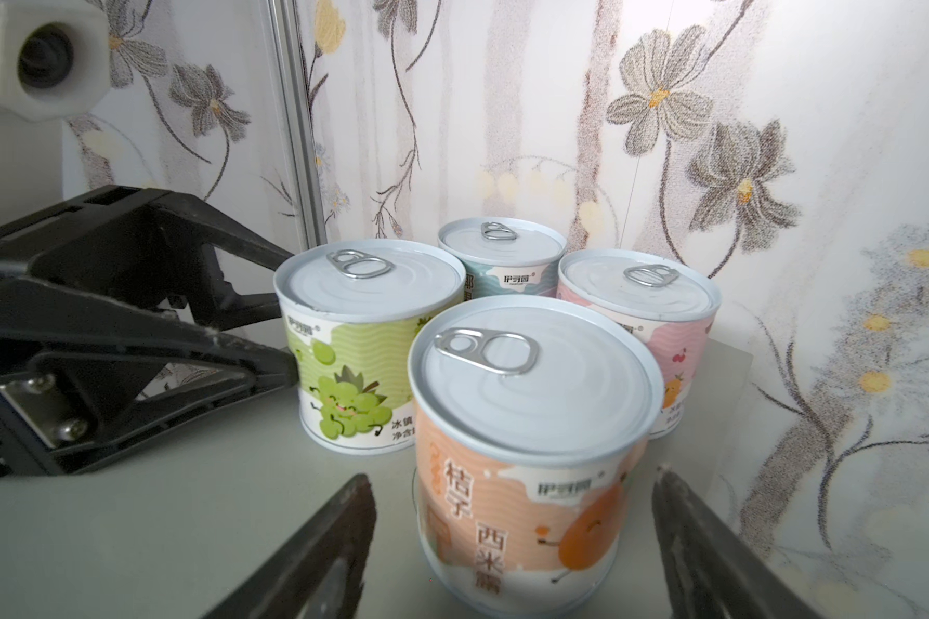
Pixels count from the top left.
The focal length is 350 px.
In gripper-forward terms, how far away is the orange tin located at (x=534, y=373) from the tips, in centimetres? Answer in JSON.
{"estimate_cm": 2.2}
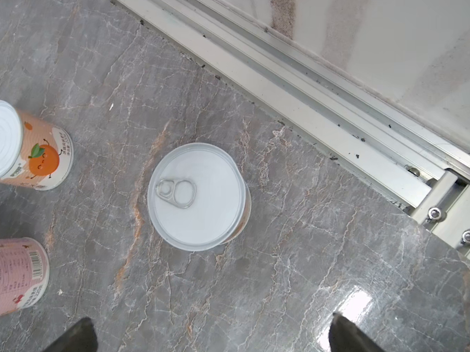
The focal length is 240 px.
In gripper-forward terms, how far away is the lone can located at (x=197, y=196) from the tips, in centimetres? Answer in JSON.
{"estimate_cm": 9.7}
